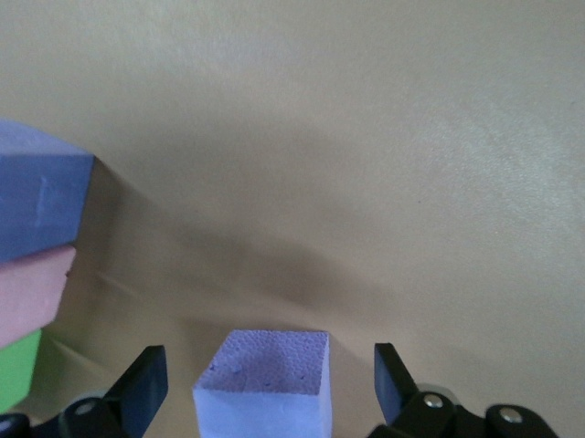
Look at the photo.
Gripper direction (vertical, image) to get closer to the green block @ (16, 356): down.
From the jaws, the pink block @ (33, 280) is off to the left as seen in the photo.
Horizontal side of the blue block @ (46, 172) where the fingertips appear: right
